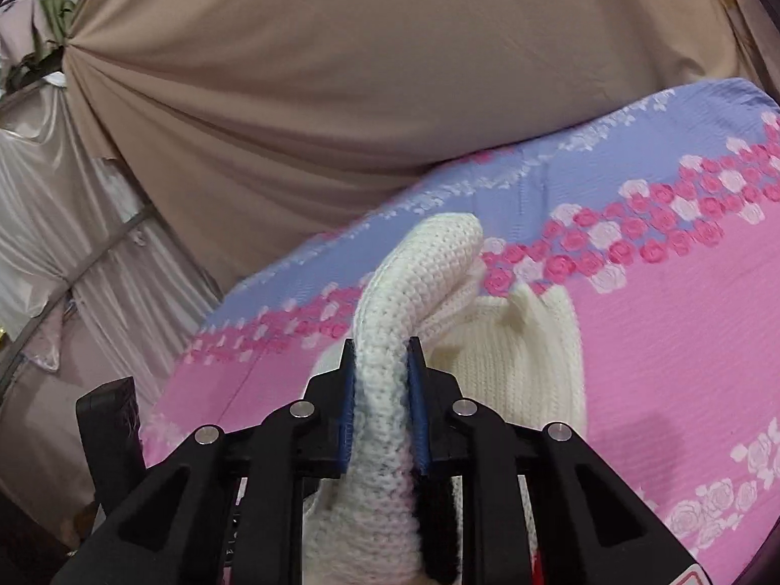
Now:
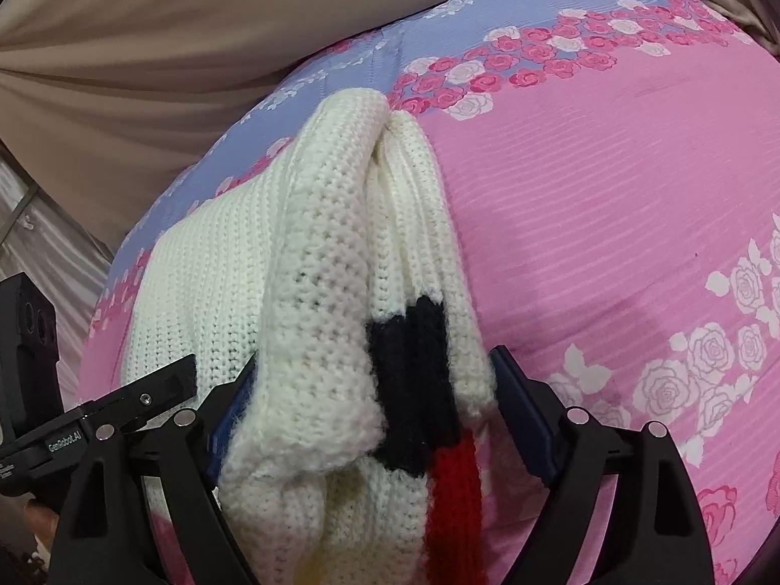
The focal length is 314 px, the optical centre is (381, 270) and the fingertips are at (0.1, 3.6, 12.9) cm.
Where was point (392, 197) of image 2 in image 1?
[549, 376]
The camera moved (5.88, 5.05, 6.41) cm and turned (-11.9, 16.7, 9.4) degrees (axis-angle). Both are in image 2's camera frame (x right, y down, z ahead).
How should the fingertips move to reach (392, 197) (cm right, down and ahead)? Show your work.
Same point in image 1: (549, 376)
Lens distortion: too large to triangulate
Estimated depth ~ 13.0 cm
Right of the camera = (x - centre x) * depth / focal length = (392 - 381) * 13.0 / 314 = 0.5 cm
Down from the camera = (y - centre y) * depth / focal length = (197 - 270) * 13.0 / 314 = -3.0 cm
Offset = (right, down, depth) - fingertips = (0.5, -3.0, 13.0) - (0.1, 3.6, 12.9) = (0.4, -6.6, 0.1) cm
Between the fingers? no
